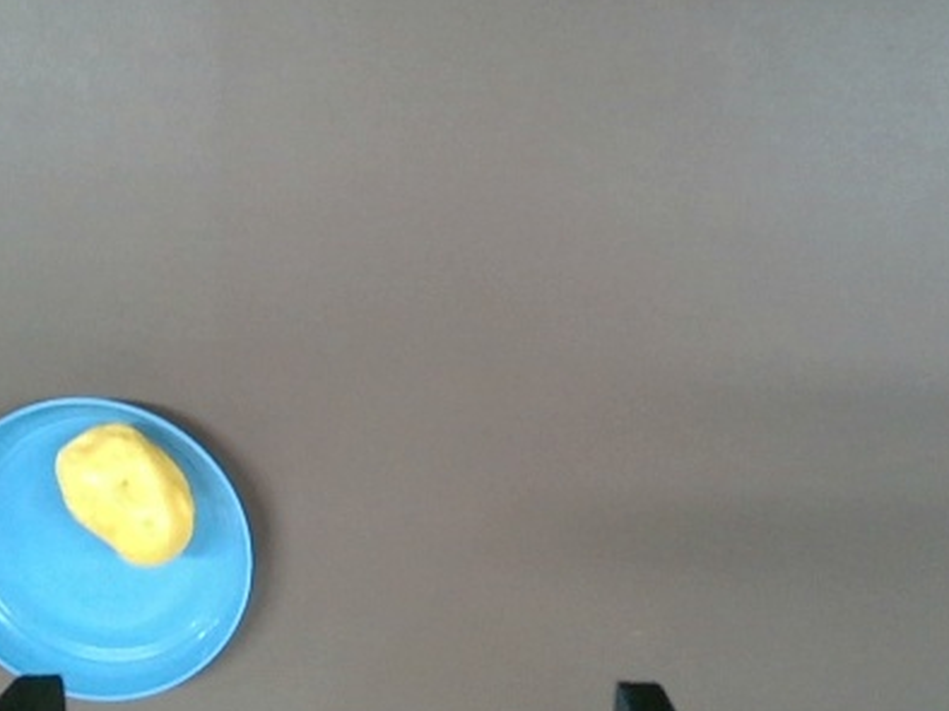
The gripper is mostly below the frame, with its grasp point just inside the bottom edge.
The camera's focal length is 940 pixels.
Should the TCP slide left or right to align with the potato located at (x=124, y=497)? left
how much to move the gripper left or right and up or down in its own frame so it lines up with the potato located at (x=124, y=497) left by 15.0 cm and down by 6.2 cm
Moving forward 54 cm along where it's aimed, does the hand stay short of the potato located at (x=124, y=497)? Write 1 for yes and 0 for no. 0
